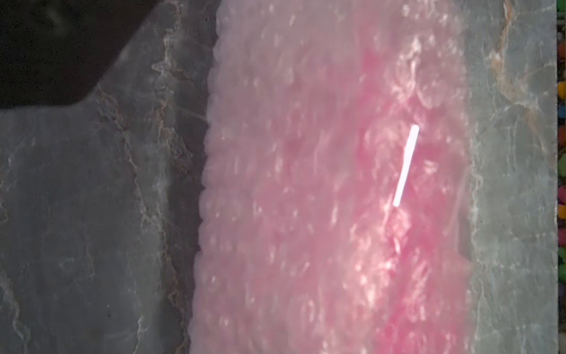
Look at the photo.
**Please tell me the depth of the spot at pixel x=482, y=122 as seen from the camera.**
6.9 inches.

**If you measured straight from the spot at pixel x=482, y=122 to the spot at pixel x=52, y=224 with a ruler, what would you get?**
8.2 inches.

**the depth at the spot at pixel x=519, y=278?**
6.4 inches.

